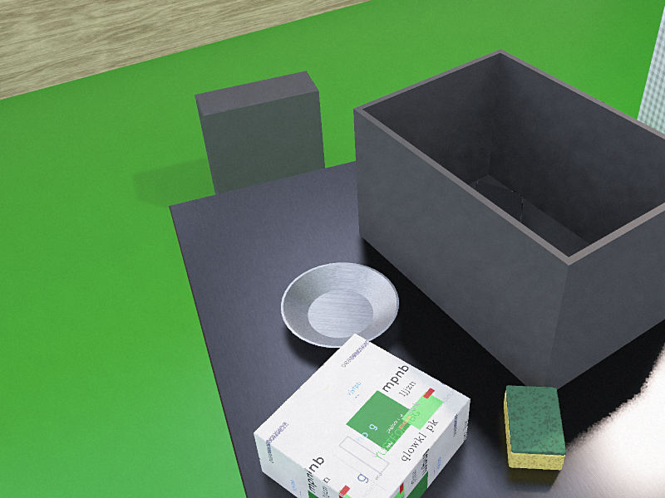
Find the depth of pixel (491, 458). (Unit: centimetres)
84.3 cm.
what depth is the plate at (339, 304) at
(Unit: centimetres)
103.0 cm.
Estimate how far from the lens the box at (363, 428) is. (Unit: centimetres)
79.2 cm.
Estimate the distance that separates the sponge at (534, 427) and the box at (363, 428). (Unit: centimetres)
19.2 cm.
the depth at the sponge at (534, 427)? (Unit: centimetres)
82.8 cm.
